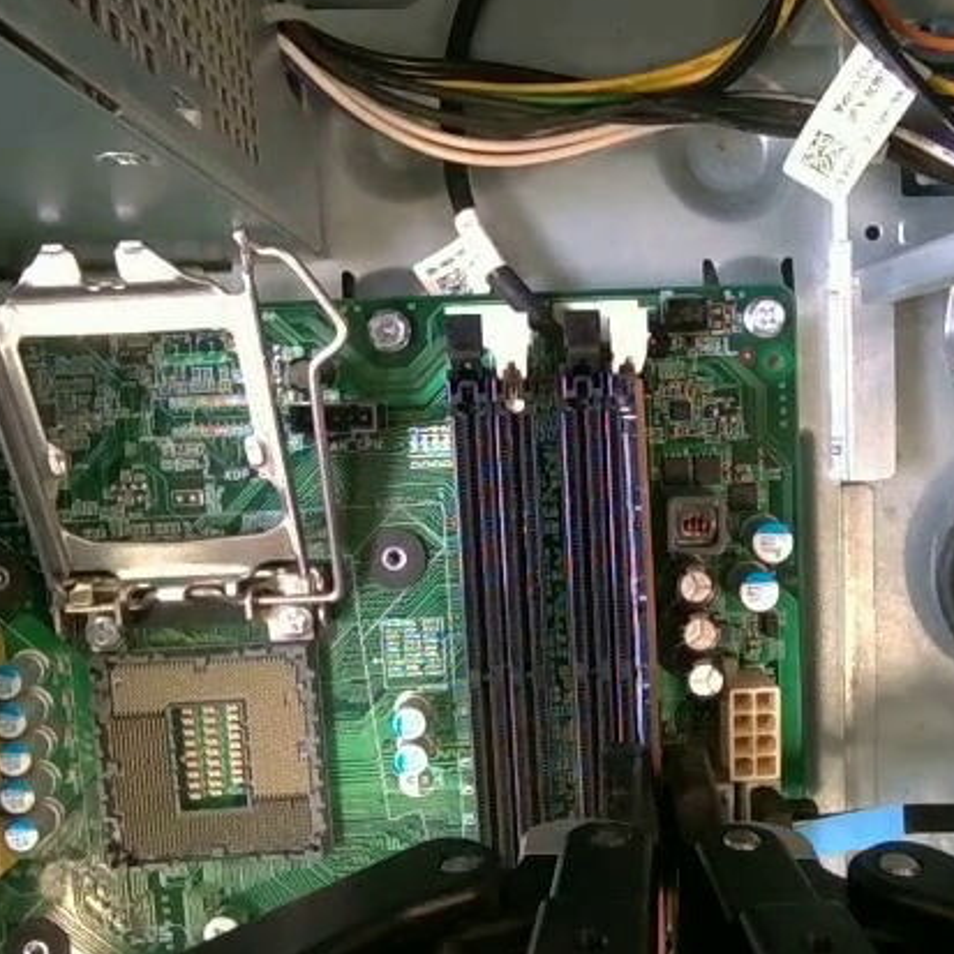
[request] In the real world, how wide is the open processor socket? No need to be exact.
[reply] 4 centimeters
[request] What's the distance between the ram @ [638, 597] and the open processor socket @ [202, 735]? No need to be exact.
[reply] 9 centimeters
